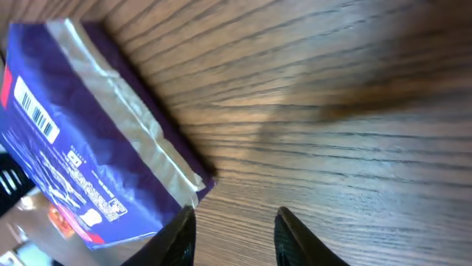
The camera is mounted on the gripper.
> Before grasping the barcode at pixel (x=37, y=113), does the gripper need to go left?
yes
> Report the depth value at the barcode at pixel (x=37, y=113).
6 inches
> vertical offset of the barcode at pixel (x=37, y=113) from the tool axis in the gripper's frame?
1 inch up
